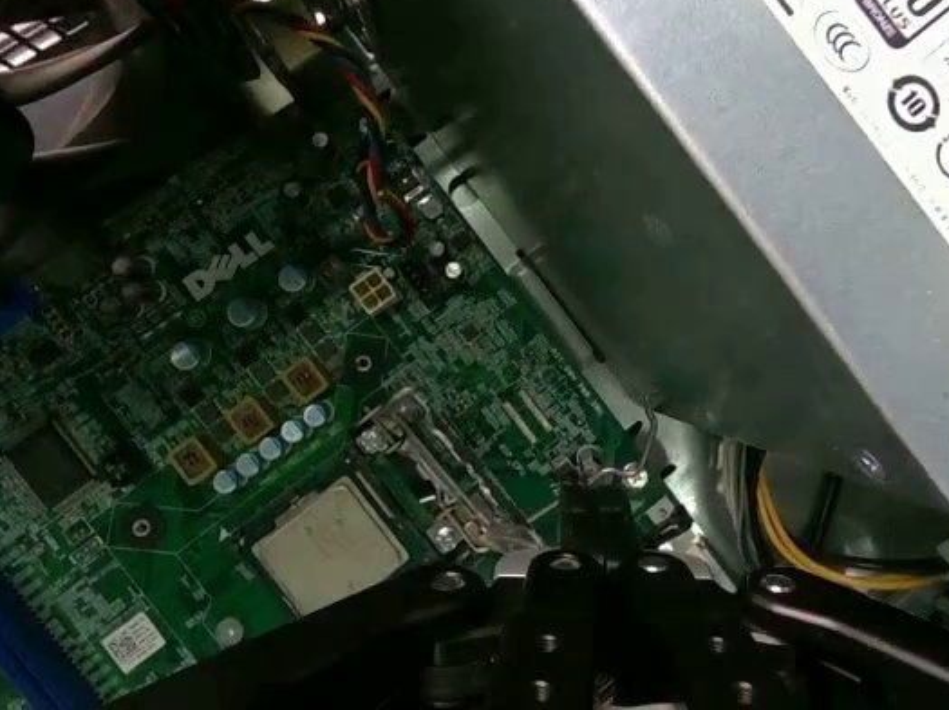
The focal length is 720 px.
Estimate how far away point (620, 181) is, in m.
0.105
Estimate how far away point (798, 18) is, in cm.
8.2
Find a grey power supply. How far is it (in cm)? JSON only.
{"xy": [745, 149], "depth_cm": 8.0}
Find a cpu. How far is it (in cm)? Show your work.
Location: (331, 544)
Edges: (281, 588), (376, 514)
Size in pixels = sqrt((376 - 281)**2 + (588 - 514)**2) = 120 px
Actual size ~ 3.2 cm
Distance = focal length * actual size / size in pixels = 720 * 3.2 / 120 = 19.2 cm
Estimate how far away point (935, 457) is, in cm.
8.0
